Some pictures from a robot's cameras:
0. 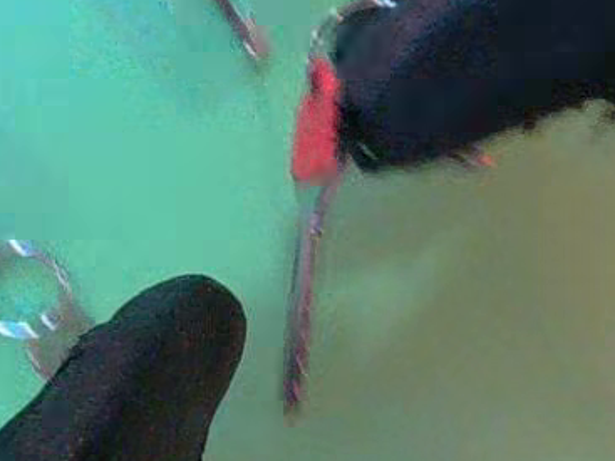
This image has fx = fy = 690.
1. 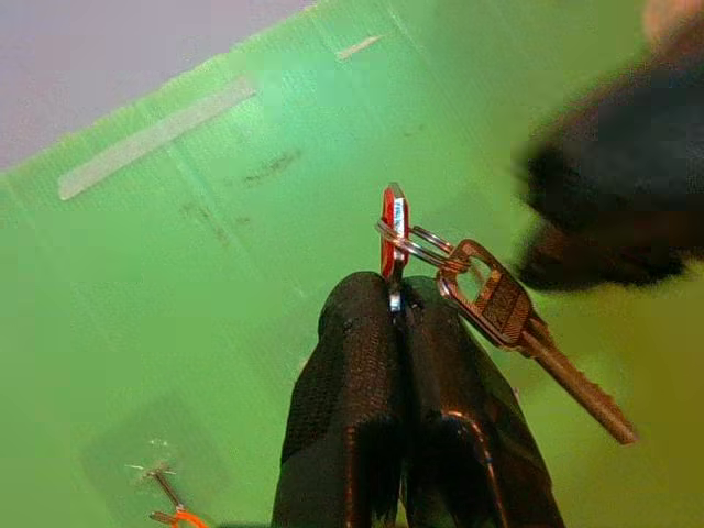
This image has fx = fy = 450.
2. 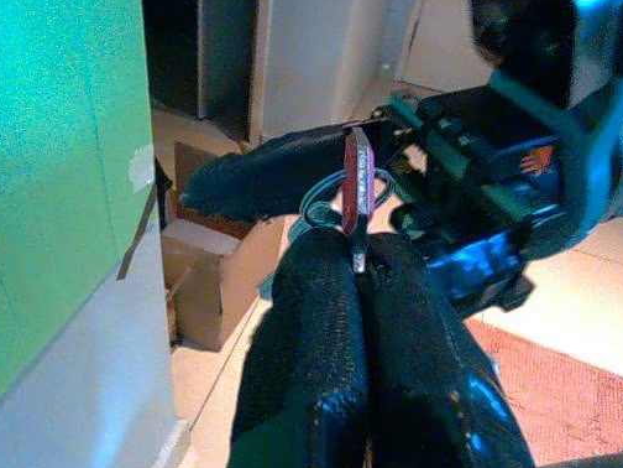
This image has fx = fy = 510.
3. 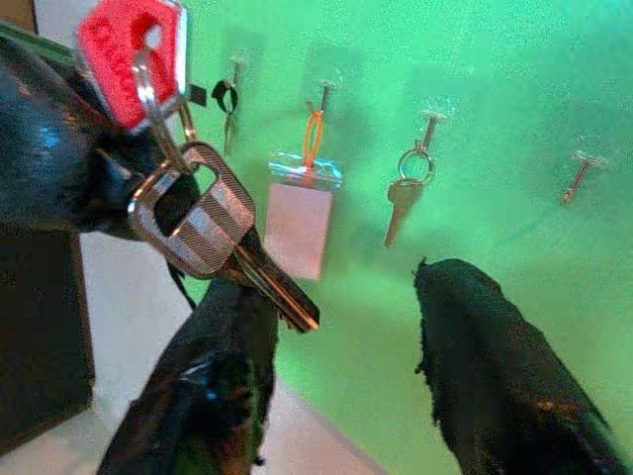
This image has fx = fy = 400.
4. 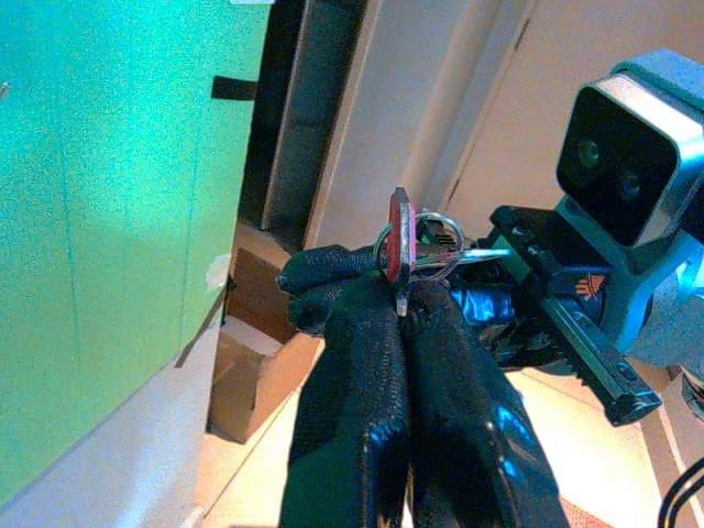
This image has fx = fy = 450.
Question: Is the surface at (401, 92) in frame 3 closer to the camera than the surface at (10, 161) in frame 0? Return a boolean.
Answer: False

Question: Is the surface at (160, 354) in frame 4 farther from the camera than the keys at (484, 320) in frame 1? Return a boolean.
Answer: True

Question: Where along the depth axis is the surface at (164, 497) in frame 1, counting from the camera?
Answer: 0.190 metres

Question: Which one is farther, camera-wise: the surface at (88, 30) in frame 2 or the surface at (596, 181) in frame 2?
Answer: The surface at (88, 30) in frame 2

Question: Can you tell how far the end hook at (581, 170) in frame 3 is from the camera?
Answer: 0.188 metres

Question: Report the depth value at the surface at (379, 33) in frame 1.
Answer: 0.210 metres

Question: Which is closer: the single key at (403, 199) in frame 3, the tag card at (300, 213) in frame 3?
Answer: The single key

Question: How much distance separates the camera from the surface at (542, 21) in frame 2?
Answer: 0.117 metres

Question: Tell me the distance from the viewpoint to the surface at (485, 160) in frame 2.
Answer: 0.130 metres

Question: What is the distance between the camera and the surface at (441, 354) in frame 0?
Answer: 0.217 metres

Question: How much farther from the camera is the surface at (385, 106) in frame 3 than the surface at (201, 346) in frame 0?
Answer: 0.151 metres

